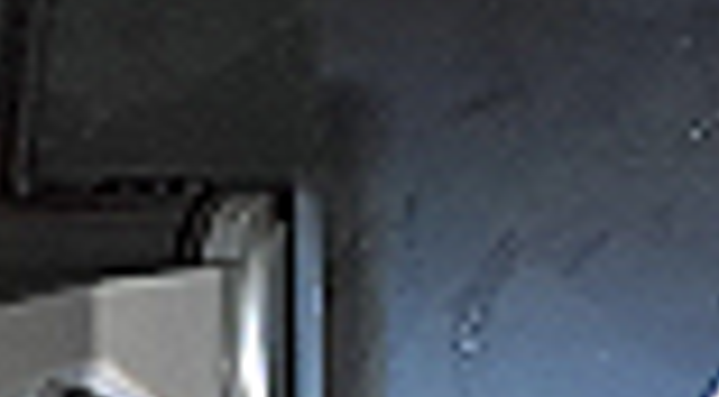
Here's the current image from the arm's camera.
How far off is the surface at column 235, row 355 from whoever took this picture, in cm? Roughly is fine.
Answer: About 32 cm from the camera.
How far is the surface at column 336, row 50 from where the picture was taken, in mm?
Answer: It's roughly 418 mm from the lens.
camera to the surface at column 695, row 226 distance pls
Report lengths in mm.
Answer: It's roughly 387 mm from the lens.
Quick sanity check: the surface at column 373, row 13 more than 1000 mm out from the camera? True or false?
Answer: False
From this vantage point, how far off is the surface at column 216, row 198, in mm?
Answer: The surface at column 216, row 198 sits about 359 mm away.
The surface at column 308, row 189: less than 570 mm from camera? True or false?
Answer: True
